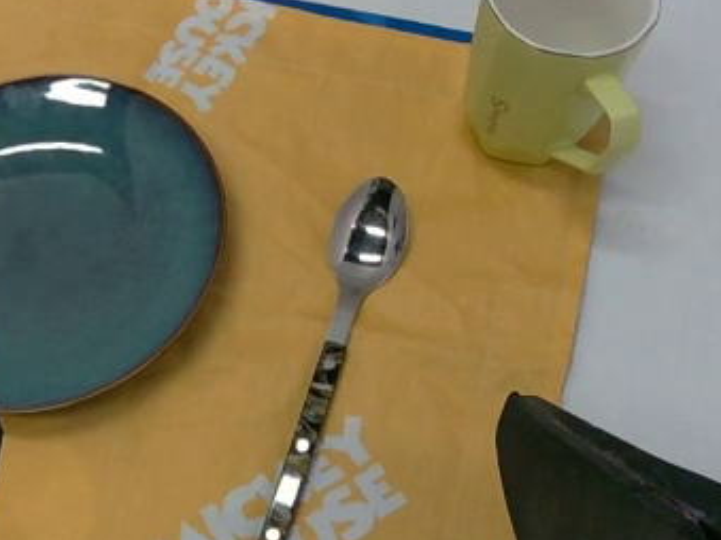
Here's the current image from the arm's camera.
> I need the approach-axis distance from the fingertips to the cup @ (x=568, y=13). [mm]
315 mm
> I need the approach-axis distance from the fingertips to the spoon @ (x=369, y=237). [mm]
237 mm
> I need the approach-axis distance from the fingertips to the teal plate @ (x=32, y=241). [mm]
253 mm
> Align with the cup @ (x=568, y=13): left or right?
right
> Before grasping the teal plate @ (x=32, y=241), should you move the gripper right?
nope
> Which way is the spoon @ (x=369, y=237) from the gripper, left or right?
right
